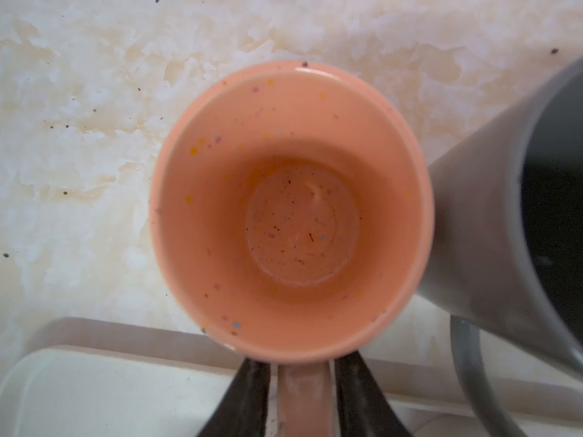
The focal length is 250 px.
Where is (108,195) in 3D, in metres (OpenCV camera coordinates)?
(-0.134, -0.016, 0.184)

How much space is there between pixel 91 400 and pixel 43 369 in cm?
4.0

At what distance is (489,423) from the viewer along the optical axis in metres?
0.099

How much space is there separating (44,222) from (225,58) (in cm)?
17.6

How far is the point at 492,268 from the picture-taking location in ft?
0.203

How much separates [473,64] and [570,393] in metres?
0.205

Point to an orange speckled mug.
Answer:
(290,211)

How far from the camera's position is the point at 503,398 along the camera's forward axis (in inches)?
5.66

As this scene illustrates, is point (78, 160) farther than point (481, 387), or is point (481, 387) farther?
point (78, 160)

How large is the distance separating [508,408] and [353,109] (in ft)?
0.606

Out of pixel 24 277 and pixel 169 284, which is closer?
pixel 169 284

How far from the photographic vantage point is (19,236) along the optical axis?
0.616 feet

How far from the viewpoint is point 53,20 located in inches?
8.03

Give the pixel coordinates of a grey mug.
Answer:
(567, 211)

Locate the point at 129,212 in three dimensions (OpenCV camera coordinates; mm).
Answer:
(-117, -5, 182)

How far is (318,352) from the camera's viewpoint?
0.071 meters

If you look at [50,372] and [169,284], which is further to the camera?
[50,372]

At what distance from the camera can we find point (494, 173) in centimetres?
5.8

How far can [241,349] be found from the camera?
7.2 centimetres
